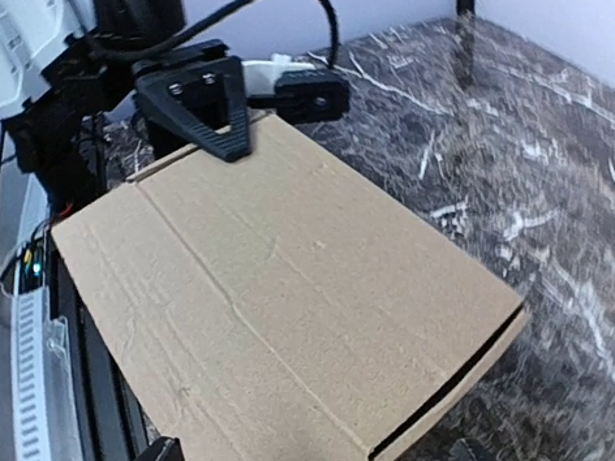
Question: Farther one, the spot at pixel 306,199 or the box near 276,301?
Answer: The spot at pixel 306,199

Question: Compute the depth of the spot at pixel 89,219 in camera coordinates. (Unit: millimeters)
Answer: Approx. 199 mm

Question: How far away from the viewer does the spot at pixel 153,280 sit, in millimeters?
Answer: Approx. 176 mm

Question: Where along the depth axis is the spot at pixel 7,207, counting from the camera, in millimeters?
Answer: Approx. 533 mm

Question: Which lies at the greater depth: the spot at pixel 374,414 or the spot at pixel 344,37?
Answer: The spot at pixel 344,37

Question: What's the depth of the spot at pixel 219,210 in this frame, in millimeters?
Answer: Approx. 200 mm

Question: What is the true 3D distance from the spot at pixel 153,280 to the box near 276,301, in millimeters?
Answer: Approx. 53 mm

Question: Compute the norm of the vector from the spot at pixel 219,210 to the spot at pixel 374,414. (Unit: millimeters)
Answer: Approx. 113 mm

